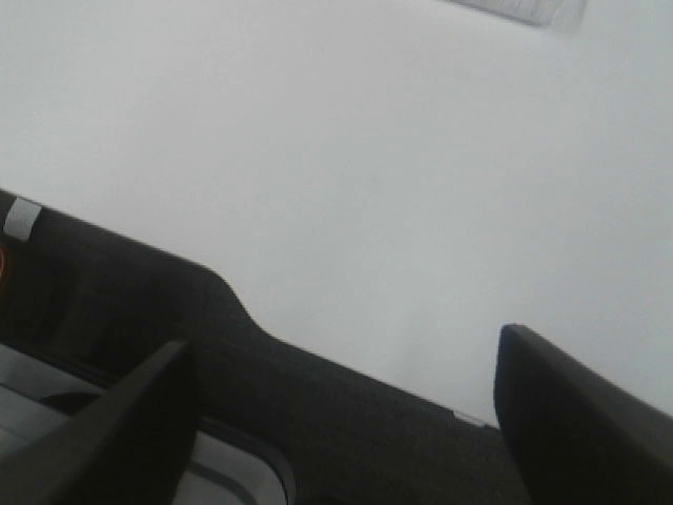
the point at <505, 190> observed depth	32.7cm
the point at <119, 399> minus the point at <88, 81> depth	-26.6cm
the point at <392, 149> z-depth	33.6cm
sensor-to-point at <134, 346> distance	103.7cm
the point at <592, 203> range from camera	32.2cm
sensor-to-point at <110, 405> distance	8.9cm
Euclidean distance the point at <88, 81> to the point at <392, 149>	20.9cm
